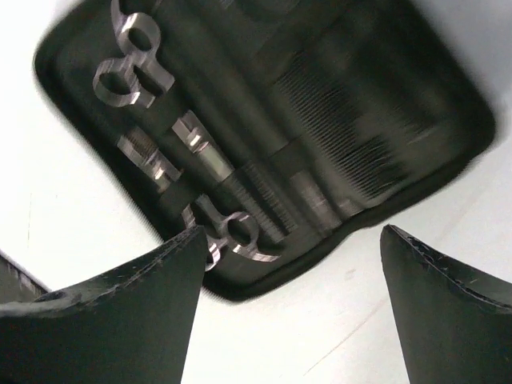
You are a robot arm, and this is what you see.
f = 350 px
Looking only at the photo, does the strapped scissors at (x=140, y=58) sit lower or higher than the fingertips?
higher
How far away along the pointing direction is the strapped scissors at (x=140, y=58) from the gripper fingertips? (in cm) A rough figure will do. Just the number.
12
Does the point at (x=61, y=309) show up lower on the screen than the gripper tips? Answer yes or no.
yes
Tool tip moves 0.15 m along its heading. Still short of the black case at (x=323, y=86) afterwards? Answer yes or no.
no
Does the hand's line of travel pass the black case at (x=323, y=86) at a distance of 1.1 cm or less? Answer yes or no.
no
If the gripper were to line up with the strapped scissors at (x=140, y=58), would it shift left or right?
left
